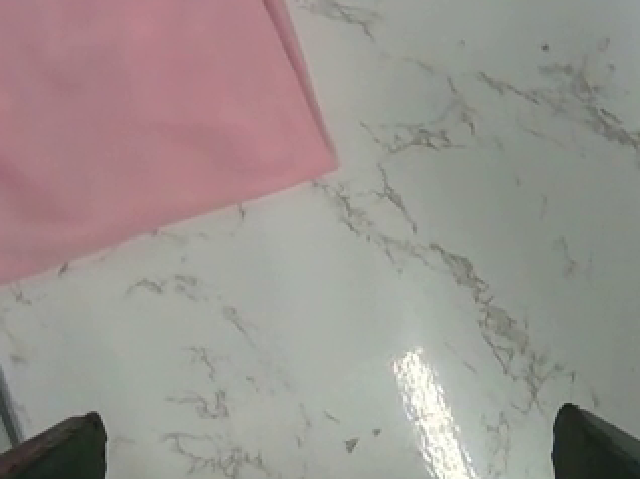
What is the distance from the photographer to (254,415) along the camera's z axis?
0.401m

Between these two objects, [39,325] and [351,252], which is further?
[39,325]

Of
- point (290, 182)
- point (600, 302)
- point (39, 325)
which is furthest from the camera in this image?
point (39, 325)

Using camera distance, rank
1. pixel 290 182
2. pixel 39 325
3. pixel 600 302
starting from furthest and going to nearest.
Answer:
pixel 39 325, pixel 290 182, pixel 600 302

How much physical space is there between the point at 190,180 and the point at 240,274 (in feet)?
0.175

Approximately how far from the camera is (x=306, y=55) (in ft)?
1.310

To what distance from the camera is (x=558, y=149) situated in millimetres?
374

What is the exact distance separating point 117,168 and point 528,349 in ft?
0.714

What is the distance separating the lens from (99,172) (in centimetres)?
39.5

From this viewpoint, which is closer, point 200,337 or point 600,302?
point 600,302

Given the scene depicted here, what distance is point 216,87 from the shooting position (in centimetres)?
38.5

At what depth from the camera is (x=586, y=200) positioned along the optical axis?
37.1 cm

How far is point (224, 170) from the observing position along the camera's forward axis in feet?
1.279

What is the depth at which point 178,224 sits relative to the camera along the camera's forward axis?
0.411 metres

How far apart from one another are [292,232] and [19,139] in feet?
0.473

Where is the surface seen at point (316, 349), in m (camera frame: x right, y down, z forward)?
(-0.002, 0.055, 0.395)

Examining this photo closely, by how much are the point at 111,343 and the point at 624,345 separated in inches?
10.20

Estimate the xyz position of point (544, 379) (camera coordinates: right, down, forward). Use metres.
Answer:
(0.108, 0.067, 0.372)

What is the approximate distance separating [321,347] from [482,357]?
8.0 cm

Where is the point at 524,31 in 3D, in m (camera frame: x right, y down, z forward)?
(0.095, -0.096, 0.379)

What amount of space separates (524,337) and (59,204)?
0.237 meters

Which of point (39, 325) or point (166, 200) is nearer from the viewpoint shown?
point (166, 200)

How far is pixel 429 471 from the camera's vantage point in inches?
15.04
